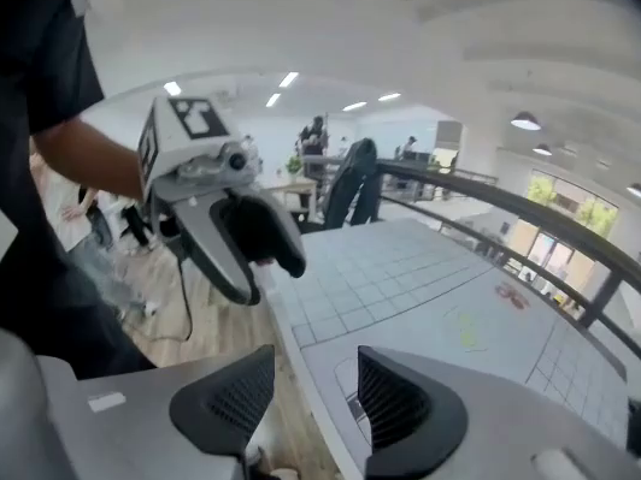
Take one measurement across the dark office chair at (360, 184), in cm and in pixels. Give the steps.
Physical span ≈ 30.4 cm
Endpoints: (332, 181), (381, 187)
Span in pixels = √((381 − 332)² + (187 − 181)²) = 49 px
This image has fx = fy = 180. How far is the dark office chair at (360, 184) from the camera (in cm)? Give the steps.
Distance from the camera = focal length × physical span / span in pixels = 180 × 30.4 / 49 = 111.7 cm
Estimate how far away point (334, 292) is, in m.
0.445
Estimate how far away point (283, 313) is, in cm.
39.0
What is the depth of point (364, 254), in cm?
59.8
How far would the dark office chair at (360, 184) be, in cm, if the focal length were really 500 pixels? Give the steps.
Distance from the camera = focal length × physical span / span in pixels = 500 × 30.4 / 49 = 310.2 cm
